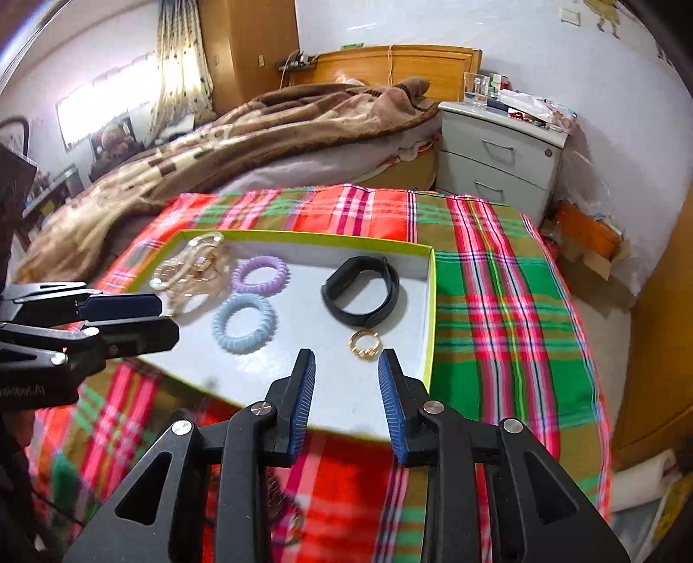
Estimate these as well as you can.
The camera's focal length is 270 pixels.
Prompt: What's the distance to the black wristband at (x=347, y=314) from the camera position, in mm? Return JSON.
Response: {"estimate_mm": 189}

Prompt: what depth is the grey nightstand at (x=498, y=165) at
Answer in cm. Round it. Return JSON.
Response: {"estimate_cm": 63}

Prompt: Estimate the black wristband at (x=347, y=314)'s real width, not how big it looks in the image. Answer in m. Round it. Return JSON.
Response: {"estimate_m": 0.06}

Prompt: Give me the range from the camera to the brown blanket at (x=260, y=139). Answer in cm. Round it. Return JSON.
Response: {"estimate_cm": 55}

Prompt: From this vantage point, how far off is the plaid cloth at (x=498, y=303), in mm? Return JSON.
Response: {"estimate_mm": 200}

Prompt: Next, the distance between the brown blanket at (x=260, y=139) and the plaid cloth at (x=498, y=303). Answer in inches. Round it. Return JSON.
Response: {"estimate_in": 24}

